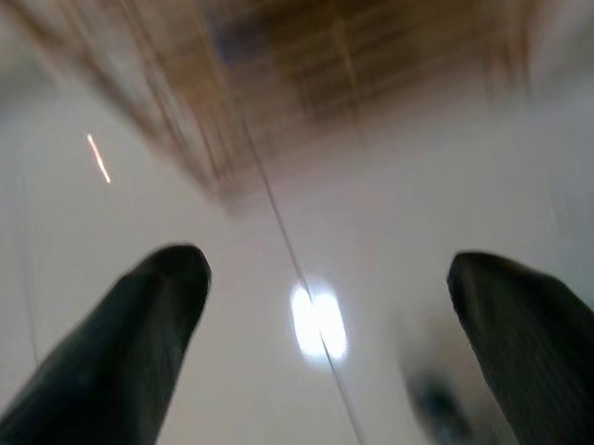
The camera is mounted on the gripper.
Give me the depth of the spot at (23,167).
92.7 cm
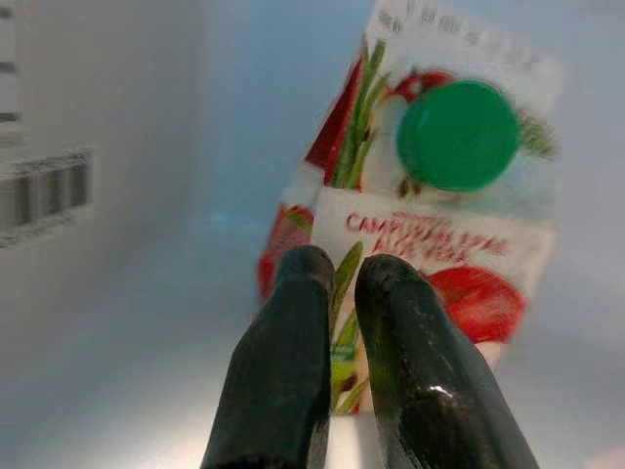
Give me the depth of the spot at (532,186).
11.7 cm
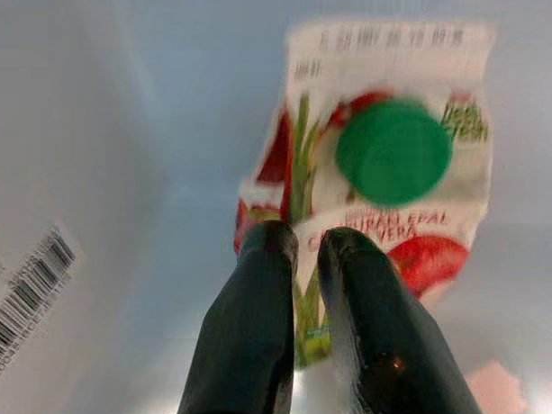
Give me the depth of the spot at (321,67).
10.4 cm
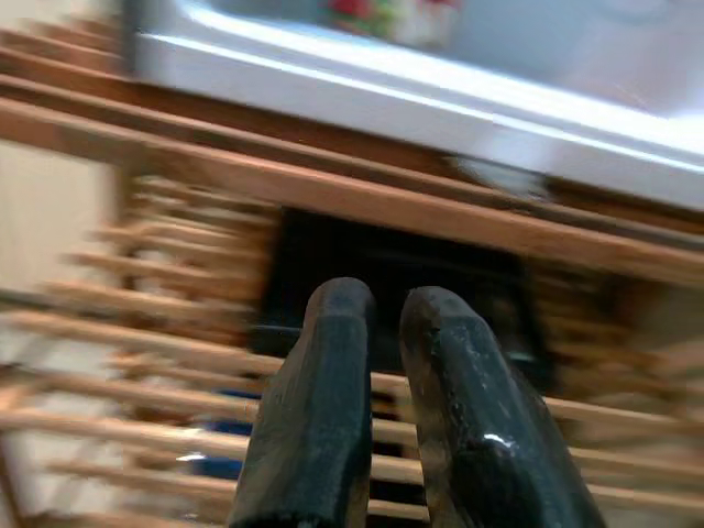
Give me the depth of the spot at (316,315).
7.7 cm
